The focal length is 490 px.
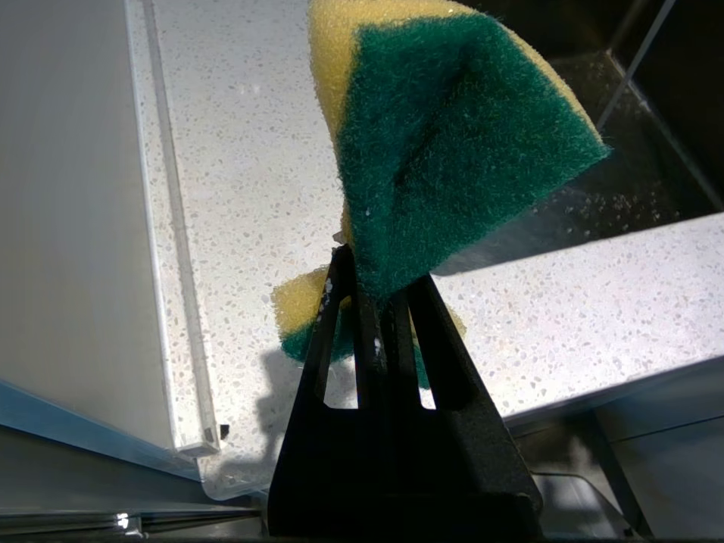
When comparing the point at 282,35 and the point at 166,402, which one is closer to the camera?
the point at 166,402

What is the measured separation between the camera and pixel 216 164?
1.216ft

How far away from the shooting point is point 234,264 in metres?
0.336

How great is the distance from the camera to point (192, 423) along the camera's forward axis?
0.278m

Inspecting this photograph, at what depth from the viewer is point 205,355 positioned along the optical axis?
0.305m

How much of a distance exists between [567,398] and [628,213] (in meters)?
0.174

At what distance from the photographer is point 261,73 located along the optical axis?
16.50 inches

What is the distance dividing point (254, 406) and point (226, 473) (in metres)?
0.041

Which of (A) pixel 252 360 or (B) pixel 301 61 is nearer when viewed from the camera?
(A) pixel 252 360

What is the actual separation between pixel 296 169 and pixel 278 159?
0.65 inches

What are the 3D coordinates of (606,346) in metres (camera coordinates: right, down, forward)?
(0.159, 0.049, 0.329)

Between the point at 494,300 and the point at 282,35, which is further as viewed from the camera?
the point at 282,35

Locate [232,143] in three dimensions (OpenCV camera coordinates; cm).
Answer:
(-10.2, -10.1, 38.2)

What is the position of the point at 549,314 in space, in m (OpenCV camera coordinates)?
(0.125, 0.029, 0.335)

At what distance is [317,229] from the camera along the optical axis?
35.7cm

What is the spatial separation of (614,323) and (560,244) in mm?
71

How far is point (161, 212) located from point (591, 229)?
316 mm

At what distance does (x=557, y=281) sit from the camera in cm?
34.7

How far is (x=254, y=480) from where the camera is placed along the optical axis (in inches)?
10.85

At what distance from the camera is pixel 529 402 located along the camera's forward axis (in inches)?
12.13
